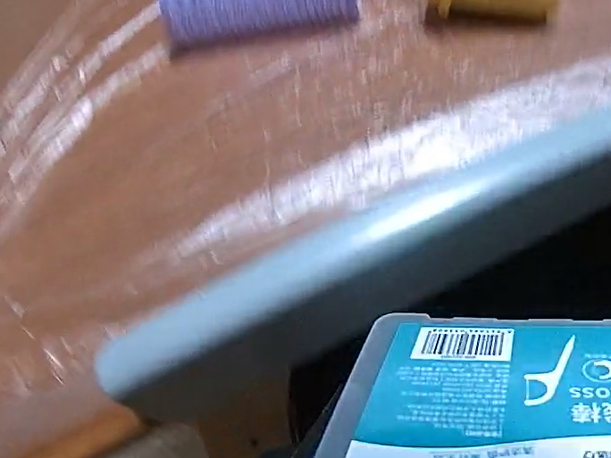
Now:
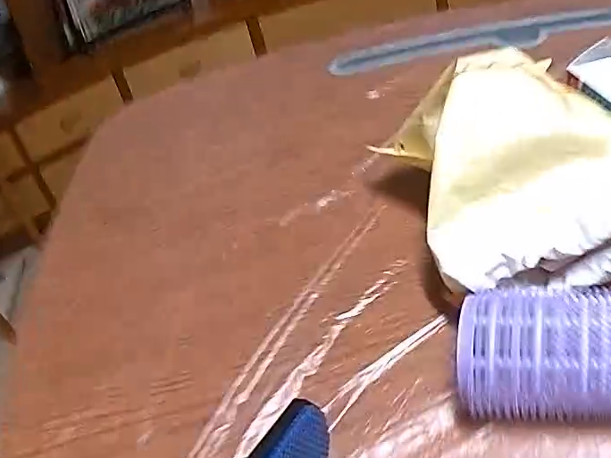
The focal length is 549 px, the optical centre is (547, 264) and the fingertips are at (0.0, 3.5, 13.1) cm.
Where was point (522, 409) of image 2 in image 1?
[213, 18]
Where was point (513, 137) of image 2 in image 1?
out of view
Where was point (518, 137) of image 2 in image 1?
out of view
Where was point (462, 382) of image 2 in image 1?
[166, 8]
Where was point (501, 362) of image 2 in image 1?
out of view
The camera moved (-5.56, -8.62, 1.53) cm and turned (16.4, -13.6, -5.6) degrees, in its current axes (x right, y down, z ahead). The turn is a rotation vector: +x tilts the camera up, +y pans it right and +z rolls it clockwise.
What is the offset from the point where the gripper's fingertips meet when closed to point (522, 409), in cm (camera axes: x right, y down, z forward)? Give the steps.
Same point in image 1: (213, 18)
Lens distortion: too large to triangulate
Depth ≈ 16.3 cm
Right of the camera = (x - centre x) · depth / focal length = (522 - 547) · 16.3 / 549 = -0.7 cm
Down from the camera = (y - centre y) · depth / focal length = (409 - 264) · 16.3 / 549 = 4.3 cm
Offset = (right, down, depth) - fingertips = (-0.7, 4.3, 16.3) - (0.0, 3.5, 13.1) = (-0.7, 0.8, 3.2) cm
Between the fingers? no
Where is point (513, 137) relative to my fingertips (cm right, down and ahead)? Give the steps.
Same point in image 1: out of view, so can't triangulate
Depth ≈ 19.3 cm
Right of the camera = (x - centre x) · depth / focal length = (513 - 547) · 19.3 / 549 = -1.2 cm
Down from the camera = (y - centre y) · depth / focal length = (137 - 264) · 19.3 / 549 = -4.5 cm
Offset = (right, down, depth) - fingertips = (-1.2, -4.5, 19.3) - (0.0, 3.5, 13.1) = (-1.2, -8.0, 6.2) cm
Between the fingers? no
